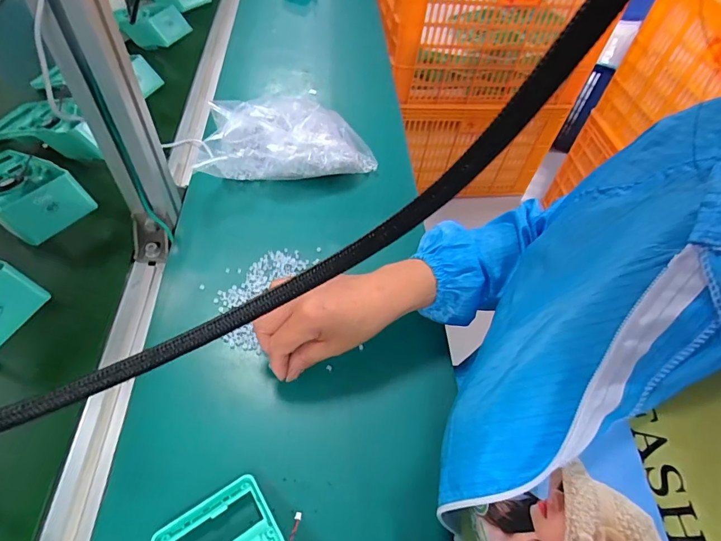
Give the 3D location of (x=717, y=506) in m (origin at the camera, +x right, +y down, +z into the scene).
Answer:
(0.154, 0.102, 0.178)

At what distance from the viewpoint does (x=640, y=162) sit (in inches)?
9.76

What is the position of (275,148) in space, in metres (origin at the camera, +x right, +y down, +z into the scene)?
(-0.105, -0.152, 0.514)

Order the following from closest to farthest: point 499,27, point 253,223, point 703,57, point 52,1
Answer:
point 52,1, point 253,223, point 703,57, point 499,27

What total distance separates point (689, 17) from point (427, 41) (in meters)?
0.64

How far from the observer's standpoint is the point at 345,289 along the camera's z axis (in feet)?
1.18

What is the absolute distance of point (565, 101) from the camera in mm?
1396

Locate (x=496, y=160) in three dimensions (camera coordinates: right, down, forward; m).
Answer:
(0.510, -0.412, 1.552)

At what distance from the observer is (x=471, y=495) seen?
24.6cm

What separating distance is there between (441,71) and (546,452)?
48.88 inches

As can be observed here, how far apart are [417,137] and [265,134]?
3.208 ft

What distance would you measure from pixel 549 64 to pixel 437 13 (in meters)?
0.42

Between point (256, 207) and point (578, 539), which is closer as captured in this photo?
point (578, 539)

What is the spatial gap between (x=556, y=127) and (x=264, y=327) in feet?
4.83

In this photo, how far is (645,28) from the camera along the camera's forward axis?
3.783 feet

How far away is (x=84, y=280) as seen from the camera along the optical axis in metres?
0.45

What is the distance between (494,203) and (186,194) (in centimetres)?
142.7

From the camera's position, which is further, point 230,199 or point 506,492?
point 230,199

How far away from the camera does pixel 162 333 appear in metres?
0.41

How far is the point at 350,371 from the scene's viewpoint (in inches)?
15.85

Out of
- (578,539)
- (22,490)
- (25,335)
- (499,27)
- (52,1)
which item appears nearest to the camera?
(578,539)

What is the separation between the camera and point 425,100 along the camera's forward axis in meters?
1.31
